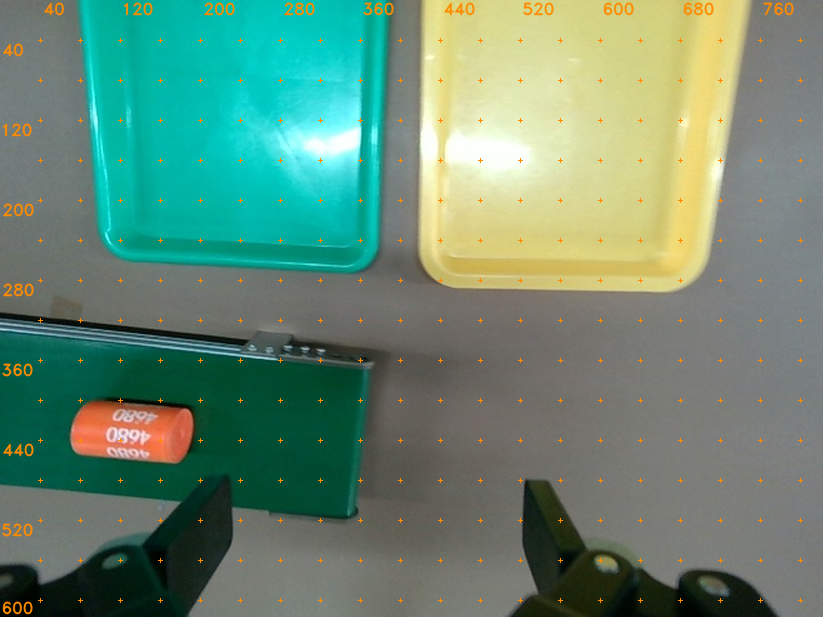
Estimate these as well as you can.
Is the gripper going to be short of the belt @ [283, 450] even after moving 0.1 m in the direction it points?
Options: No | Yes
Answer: Yes
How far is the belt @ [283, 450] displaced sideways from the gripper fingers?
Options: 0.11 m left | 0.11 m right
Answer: 0.11 m left
